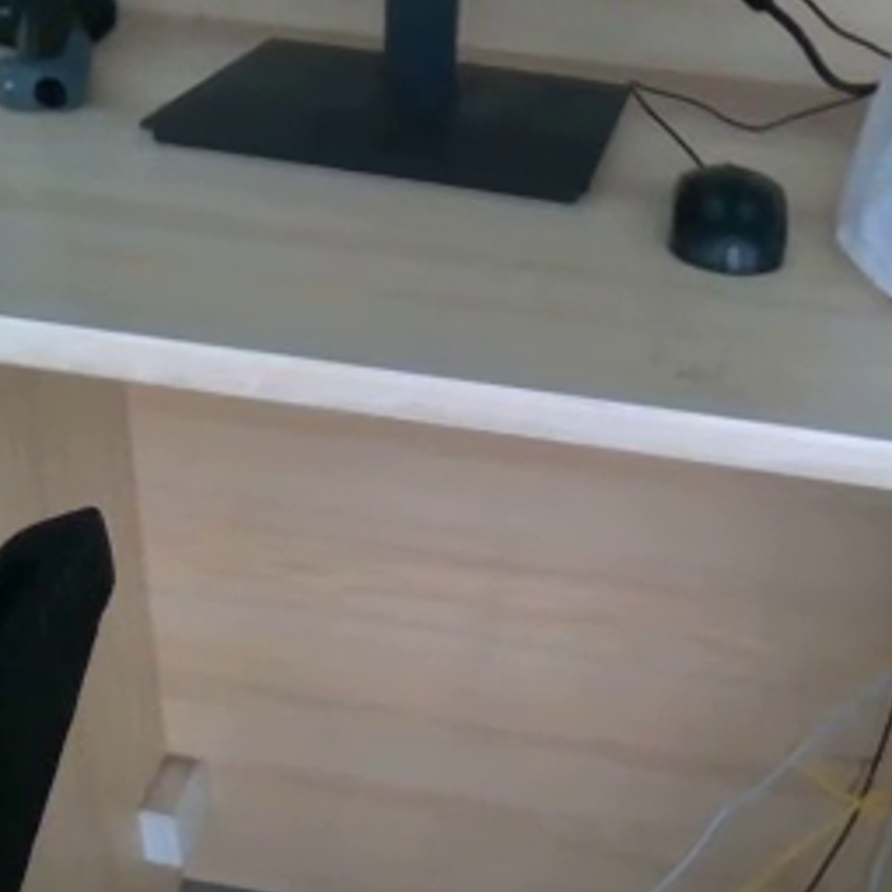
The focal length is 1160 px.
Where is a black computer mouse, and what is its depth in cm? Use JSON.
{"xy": [732, 208], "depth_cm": 51.0}
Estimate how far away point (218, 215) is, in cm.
50.9
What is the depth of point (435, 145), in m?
0.585
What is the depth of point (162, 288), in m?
0.442
